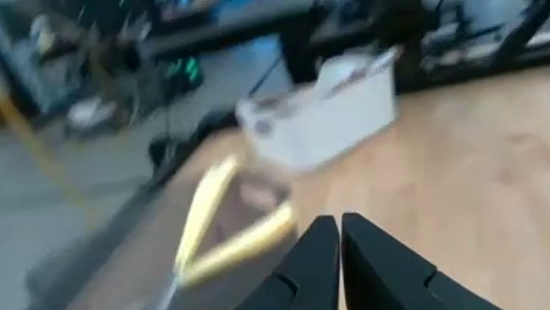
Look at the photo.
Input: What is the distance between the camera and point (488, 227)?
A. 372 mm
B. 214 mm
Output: A. 372 mm
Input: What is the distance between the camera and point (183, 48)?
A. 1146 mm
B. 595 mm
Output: A. 1146 mm
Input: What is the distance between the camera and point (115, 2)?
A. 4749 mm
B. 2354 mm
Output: A. 4749 mm
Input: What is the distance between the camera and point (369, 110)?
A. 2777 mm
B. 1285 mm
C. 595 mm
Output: C. 595 mm
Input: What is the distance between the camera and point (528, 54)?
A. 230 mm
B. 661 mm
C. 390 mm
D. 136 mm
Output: B. 661 mm
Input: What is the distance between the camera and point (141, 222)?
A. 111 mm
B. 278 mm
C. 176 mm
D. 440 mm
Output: D. 440 mm
